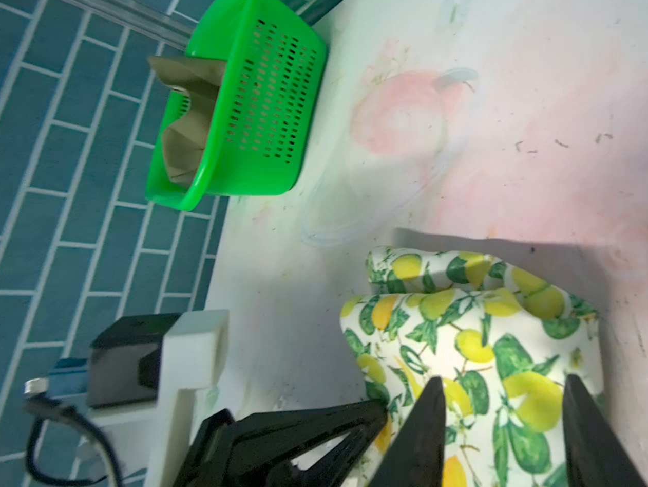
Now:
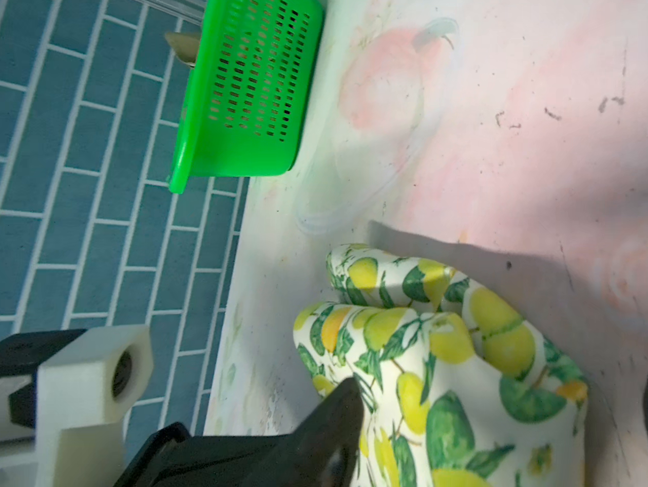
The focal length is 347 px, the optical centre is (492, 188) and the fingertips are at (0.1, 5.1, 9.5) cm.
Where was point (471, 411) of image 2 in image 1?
[525, 342]
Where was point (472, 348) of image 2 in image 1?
[519, 304]
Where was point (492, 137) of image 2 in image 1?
[513, 159]
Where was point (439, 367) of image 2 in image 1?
[495, 320]
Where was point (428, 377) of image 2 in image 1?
[486, 329]
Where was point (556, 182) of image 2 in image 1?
[567, 190]
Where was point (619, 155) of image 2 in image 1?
[611, 171]
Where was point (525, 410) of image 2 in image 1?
[560, 332]
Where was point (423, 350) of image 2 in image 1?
[479, 312]
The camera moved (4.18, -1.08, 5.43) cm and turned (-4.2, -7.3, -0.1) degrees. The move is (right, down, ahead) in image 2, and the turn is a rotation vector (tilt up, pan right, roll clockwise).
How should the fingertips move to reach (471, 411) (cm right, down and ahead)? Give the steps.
Match in image 1: (525, 342)
Lens distortion: small
Without the rotation = (525, 342) rotated by (4.2, 7.3, 0.1) degrees = (569, 315)
Disparity in x = 569 − 471 = 98 px
Pixels from centre = 569 − 492 = 77 px
Depth = (focal length × move right − pixels from centre × move ahead) ÷ disparity = (347 × 4.18 − 77 × 5.43) ÷ 98 = (1450.46 − 418.11) ÷ 98 = 1032.35 ÷ 98 = 10.5 cm
Right of the camera ≈ -0.7 cm
Down from the camera ≈ 6.3 cm
Offset = (right, down, depth) − fingertips = (-0.7, 6.3, 10.5) − (0.1, 5.1, 9.5) = (-0.8, 1.2, 1.0) cm
If I closed now, would that point be between the fingertips? maybe
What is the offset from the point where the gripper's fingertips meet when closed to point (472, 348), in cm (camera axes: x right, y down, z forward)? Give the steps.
Match in image 1: (519, 304)
Lens distortion: small
Without the rotation = (519, 304) rotated by (4.2, 7.3, 0.1) degrees = (563, 278)
Disparity in x = 563 − 472 = 91 px
Pixels from centre = 563 − 492 = 71 px
Depth = (focal length × move right − pixels from centre × move ahead) ÷ disparity = (347 × 4.18 − 71 × 5.43) ÷ 91 = (1450.46 − 385.53) ÷ 91 = 1064.93 ÷ 91 = 11.7 cm
Right of the camera ≈ -0.7 cm
Down from the camera ≈ 5.0 cm
Offset = (right, down, depth) − fingertips = (-0.7, 5.0, 11.7) − (0.1, 5.1, 9.5) = (-0.8, -0.1, 2.2) cm
If I closed now, would that point be between the fingertips? no
